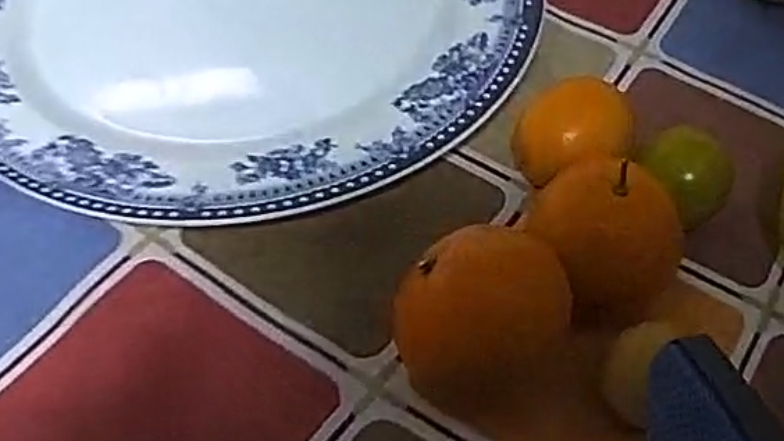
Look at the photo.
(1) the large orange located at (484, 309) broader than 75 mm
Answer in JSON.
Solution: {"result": false}
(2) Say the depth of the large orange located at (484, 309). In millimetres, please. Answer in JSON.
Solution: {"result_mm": 177}
